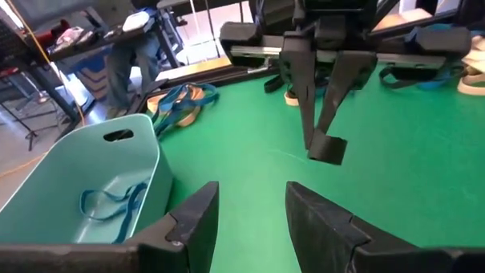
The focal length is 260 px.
Tell me which way, left or right, the TCP should go for the teal basket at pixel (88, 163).
[A] right [B] left
Answer:
B
What is the projected distance from the fingertips to the teal basket along the approach direction?
[A] 57 centimetres [B] 33 centimetres [C] 175 centimetres [D] 100 centimetres
Answer:
B
